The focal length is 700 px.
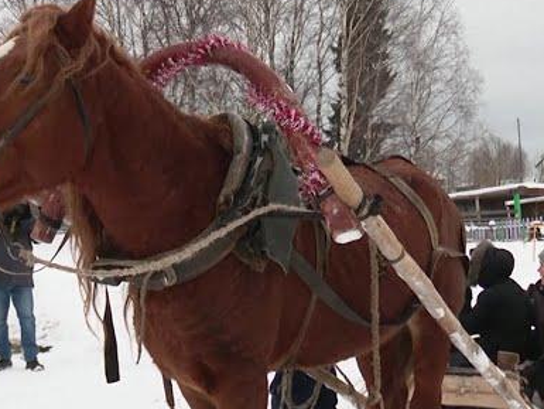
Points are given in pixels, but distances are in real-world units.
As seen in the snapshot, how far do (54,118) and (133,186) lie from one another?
326mm

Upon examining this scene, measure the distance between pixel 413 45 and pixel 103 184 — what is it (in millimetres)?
19331

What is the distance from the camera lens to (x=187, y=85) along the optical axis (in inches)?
279

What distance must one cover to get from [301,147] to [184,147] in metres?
0.42

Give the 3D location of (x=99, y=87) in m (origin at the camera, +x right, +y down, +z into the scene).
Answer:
(-0.52, -0.35, 2.13)

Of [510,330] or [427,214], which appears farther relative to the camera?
[510,330]

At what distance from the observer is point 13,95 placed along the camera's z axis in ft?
6.32

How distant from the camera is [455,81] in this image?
21813 millimetres

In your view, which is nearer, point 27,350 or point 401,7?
point 27,350

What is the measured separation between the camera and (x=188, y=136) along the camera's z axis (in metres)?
2.37

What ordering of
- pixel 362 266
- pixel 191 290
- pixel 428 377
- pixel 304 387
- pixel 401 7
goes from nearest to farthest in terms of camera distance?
pixel 191 290 < pixel 362 266 < pixel 428 377 < pixel 304 387 < pixel 401 7

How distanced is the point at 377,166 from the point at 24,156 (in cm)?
225

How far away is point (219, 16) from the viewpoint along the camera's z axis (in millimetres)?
17375

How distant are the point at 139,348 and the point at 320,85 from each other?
58.4 ft

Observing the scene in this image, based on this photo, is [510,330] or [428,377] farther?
[510,330]

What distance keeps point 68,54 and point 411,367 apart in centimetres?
238

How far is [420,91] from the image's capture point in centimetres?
2150

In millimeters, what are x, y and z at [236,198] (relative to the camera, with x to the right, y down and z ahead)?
(-116, -18, 2304)

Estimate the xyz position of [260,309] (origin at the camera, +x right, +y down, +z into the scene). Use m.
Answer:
(-0.04, 0.35, 2.32)

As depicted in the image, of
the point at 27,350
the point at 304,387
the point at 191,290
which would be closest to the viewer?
the point at 191,290

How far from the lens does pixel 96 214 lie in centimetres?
232

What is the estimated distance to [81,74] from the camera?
6.83 feet

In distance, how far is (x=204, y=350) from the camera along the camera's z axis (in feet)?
7.36
